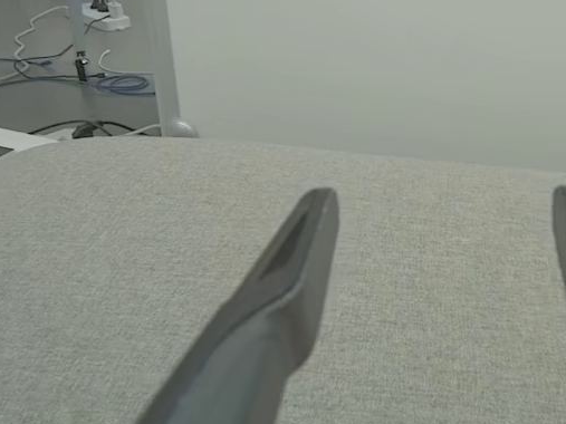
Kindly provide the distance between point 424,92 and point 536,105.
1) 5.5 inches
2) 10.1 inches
1) 5.5 inches
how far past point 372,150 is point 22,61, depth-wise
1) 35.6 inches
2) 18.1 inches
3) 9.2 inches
1) 35.6 inches
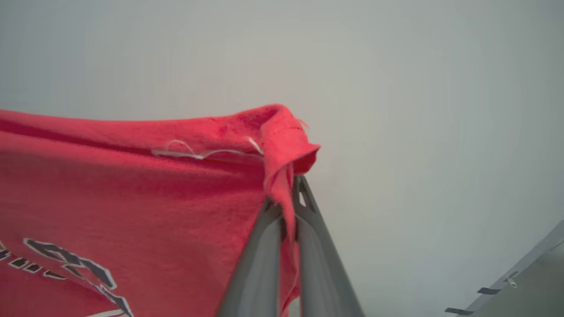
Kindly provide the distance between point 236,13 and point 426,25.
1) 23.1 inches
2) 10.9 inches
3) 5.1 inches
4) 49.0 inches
2) 10.9 inches
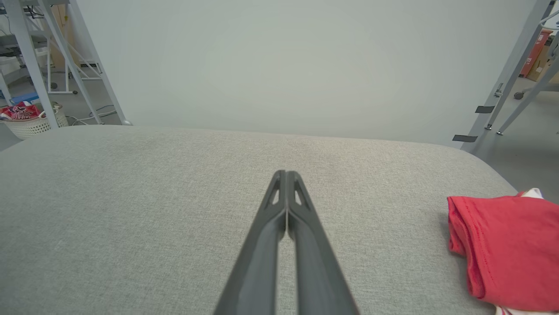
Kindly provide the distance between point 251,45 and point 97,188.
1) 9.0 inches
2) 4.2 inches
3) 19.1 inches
3) 19.1 inches
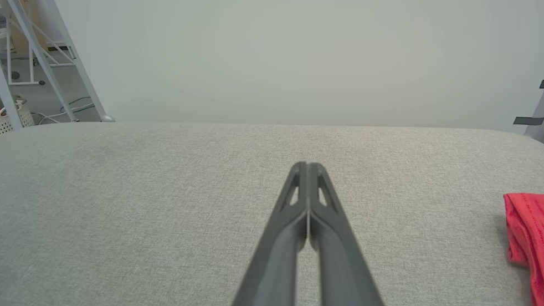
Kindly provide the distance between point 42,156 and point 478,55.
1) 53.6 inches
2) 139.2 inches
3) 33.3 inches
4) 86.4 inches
3) 33.3 inches
